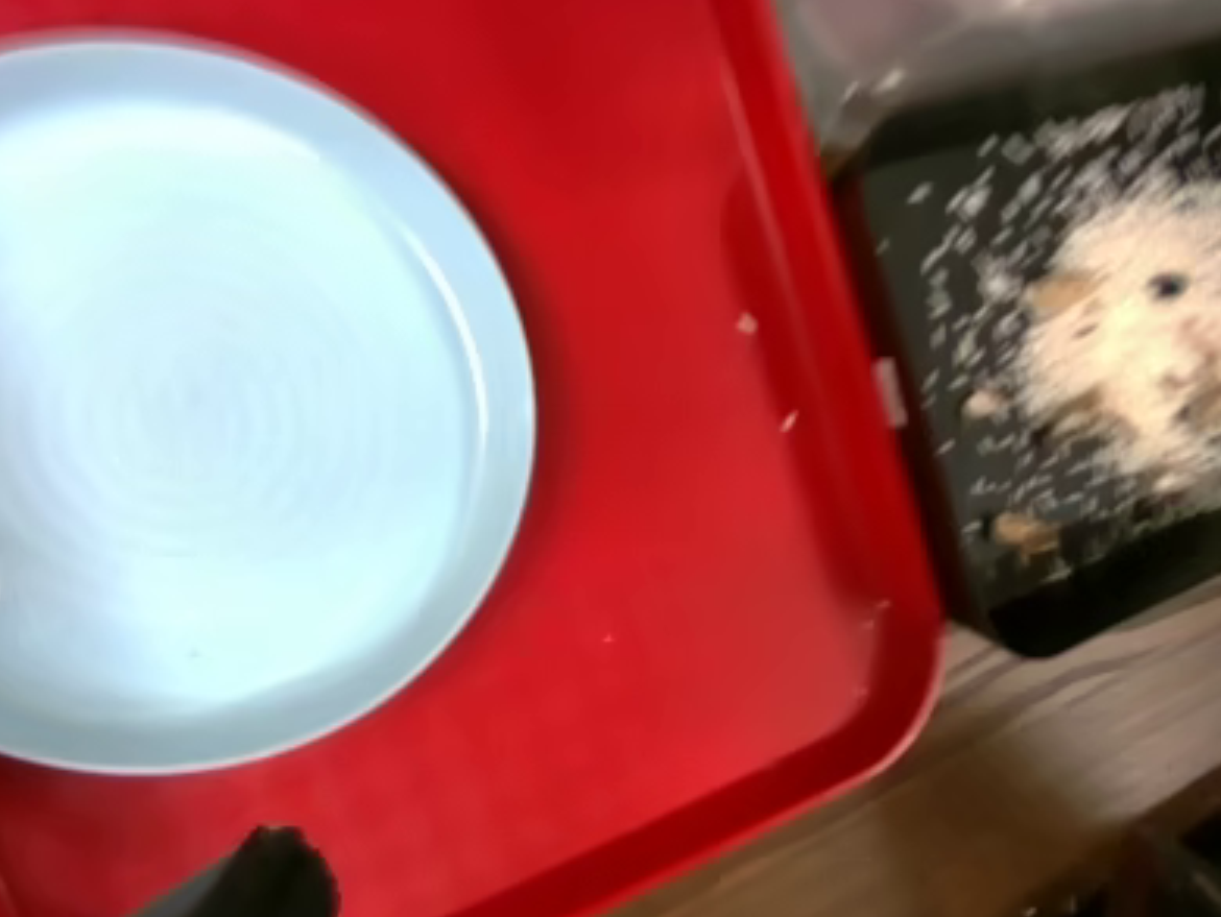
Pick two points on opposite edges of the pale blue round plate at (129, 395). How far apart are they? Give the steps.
Physical span ≈ 18.7 cm
Edges: (126, 39), (126, 774)
Span in the image = 774 - 39 = 735 px
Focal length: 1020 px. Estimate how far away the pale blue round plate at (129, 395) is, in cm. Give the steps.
Distance from the camera = focal length · physical span / span in the image = 1020 · 18.7 / 735 = 26.0 cm
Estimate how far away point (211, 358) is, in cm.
27.0
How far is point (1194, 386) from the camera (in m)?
0.394
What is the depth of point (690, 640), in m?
0.326
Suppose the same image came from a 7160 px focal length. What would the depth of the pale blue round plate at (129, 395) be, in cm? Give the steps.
Distance from the camera = focal length · physical span / span in the image = 7160 · 18.7 / 735 = 182.2 cm
